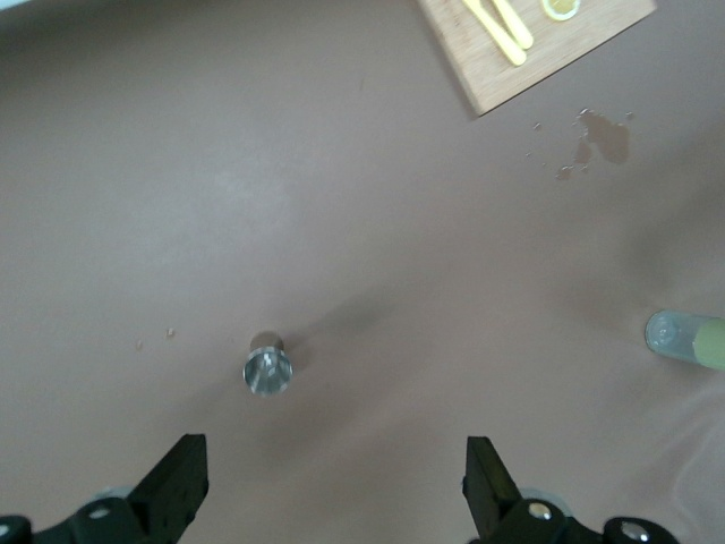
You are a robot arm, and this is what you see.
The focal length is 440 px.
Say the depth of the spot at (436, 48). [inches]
Its depth is about 22.9 in.
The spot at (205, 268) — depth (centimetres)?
The spot at (205, 268) sits about 53.1 cm away.
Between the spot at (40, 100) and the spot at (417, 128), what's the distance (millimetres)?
Roughly 439 mm.
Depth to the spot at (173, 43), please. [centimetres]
50.6 cm from the camera.
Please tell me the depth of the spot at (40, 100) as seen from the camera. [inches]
It's 18.8 in away.
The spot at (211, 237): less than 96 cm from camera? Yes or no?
Yes.
